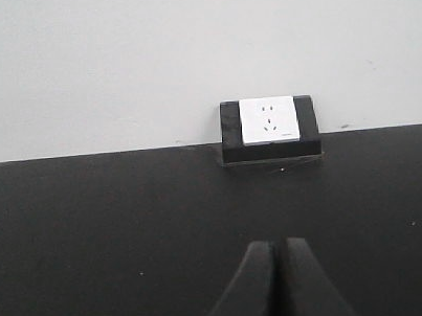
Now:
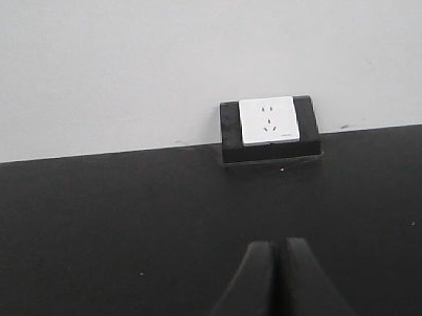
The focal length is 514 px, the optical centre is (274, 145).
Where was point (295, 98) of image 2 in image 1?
[295, 98]
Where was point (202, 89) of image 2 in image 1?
[202, 89]
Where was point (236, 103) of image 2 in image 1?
[236, 102]
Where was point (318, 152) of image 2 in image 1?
[319, 151]
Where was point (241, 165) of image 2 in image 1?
[241, 165]
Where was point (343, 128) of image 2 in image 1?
[344, 127]
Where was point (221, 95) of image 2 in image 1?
[221, 95]
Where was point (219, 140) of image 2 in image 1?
[219, 140]
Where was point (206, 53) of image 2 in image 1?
[207, 53]
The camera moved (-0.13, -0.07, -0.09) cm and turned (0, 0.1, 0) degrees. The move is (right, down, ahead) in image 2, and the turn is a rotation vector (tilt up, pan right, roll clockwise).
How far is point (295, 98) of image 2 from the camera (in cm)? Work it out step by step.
Same point in image 1: (295, 98)
Lens distortion: small
Corrected for the turn = (295, 98) rotated by (0, -0.1, 0) degrees = (294, 98)
Disparity in x = 294 - 295 = -1 px, too small to triangulate
Depth ~ 80.2 cm
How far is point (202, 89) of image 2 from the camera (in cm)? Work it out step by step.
Same point in image 1: (202, 89)
Lens distortion: small
Corrected for the turn = (202, 89) rotated by (0, -0.1, 0) degrees = (201, 89)
Disparity in x = 201 - 202 = -1 px, too small to triangulate
Depth ~ 79.9 cm
